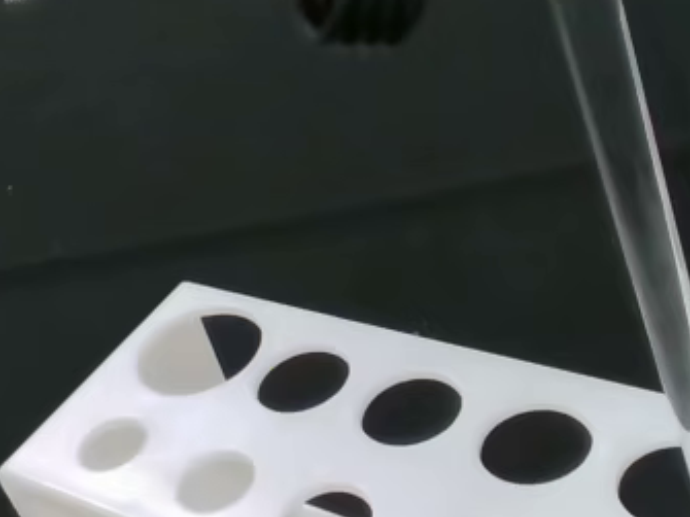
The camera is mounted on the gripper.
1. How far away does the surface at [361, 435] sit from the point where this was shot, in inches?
10.5 in
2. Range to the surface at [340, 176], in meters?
0.516 m
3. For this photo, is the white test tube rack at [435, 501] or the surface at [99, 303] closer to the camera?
the white test tube rack at [435, 501]
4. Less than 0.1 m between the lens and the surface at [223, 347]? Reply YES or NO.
NO
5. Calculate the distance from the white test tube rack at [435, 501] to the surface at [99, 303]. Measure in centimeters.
26.5 cm
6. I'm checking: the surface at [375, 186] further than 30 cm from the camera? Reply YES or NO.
YES
